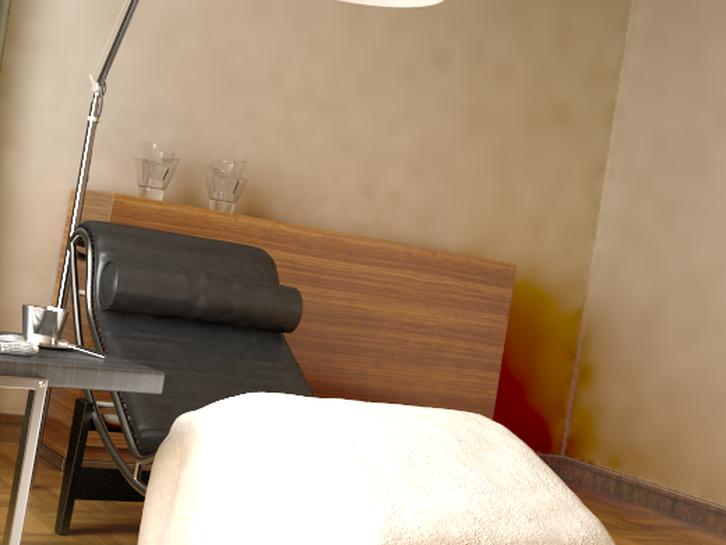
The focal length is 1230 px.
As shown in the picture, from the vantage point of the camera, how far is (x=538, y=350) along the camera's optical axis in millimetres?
5494

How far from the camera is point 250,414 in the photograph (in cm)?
240

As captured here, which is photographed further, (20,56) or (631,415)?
(631,415)

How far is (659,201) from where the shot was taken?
17.4ft

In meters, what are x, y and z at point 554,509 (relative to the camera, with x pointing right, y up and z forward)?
(0.36, -0.45, 2.36)

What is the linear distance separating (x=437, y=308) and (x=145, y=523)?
7.13 ft

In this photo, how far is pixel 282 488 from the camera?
88.2 inches

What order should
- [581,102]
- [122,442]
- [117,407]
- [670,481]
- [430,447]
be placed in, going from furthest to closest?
[581,102], [670,481], [122,442], [117,407], [430,447]

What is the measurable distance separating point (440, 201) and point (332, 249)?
0.91 m

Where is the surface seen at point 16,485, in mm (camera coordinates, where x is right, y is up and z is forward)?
(-633, -387, 2273)

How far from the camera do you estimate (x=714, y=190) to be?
16.6 feet

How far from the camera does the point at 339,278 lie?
441 cm

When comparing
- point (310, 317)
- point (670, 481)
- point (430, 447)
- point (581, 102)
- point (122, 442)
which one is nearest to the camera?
point (430, 447)

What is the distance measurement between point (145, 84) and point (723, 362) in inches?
98.2

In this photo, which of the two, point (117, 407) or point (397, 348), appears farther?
point (397, 348)

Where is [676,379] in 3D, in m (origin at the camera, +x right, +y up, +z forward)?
(1.29, -0.44, 5.11)

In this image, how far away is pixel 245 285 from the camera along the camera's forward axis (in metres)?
3.38

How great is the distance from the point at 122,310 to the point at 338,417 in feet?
3.36

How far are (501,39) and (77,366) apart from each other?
333 centimetres

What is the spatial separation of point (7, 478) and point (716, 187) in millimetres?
3007

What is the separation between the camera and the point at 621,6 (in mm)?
5583

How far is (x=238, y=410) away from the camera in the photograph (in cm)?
244
